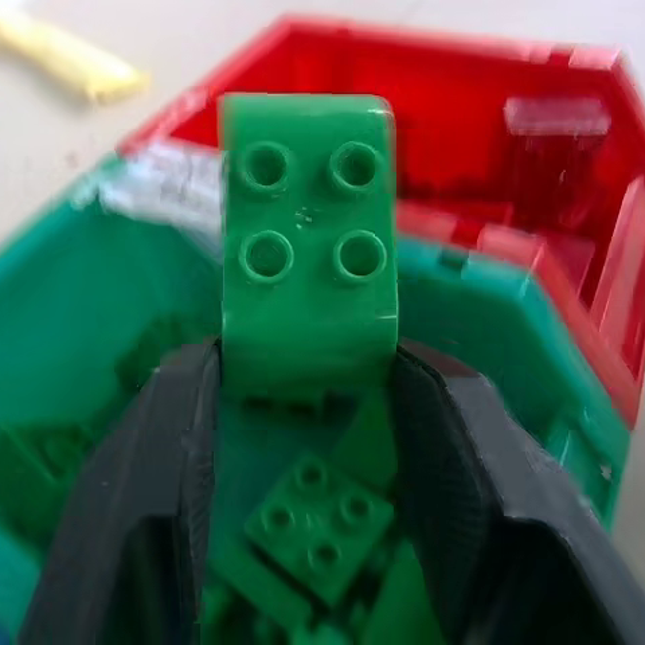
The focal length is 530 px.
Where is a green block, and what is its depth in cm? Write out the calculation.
Pixel: (307, 242)
Endpoints: (308, 94), (310, 384)
Apparent size = sqrt((310 - 308)**2 + (384 - 94)**2) = 290 px
True size ~ 5.3 cm
Distance from the camera = focal length * true size / apparent size = 530 * 5.3 / 290 = 9.7 cm
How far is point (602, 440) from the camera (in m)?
0.13
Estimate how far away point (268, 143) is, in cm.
9.1
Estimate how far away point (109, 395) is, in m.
0.18
